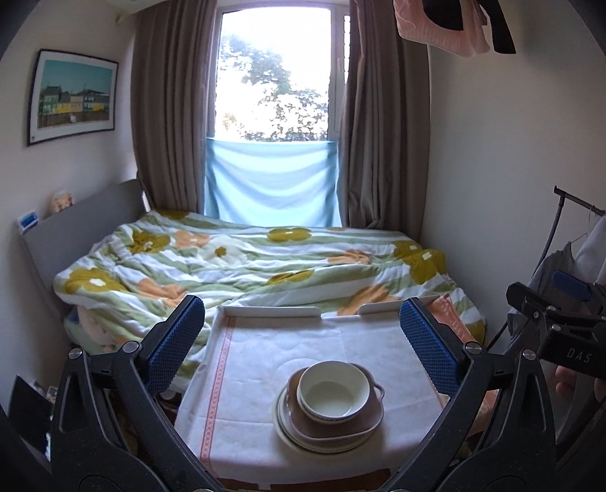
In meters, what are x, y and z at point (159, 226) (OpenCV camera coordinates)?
(-0.911, -0.038, 1.279)

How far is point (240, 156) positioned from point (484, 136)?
153.2cm

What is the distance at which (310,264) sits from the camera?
3.697 ft

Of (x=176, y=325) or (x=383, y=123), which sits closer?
(x=176, y=325)

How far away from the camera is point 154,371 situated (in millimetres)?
62

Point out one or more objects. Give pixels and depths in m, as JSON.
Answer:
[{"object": "brown dish", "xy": [340, 425], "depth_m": 0.253}, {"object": "cream bowl", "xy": [333, 390], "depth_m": 0.331}, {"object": "flowered quilt", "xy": [235, 265], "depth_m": 1.111}]

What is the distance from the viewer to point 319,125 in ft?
5.144

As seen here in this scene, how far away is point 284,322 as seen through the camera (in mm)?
558

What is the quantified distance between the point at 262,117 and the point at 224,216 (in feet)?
2.599

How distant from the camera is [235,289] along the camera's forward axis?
37.28 inches

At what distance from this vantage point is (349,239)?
4.388 ft

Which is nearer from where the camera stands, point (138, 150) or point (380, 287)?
point (380, 287)

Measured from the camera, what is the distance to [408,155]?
1.365 metres

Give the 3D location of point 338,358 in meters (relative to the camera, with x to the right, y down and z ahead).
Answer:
(0.076, 0.276, 0.456)

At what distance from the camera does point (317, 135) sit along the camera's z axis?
5.227 ft

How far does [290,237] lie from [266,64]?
1258 millimetres

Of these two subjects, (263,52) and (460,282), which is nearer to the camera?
(460,282)

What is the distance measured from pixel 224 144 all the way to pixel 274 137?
360 mm
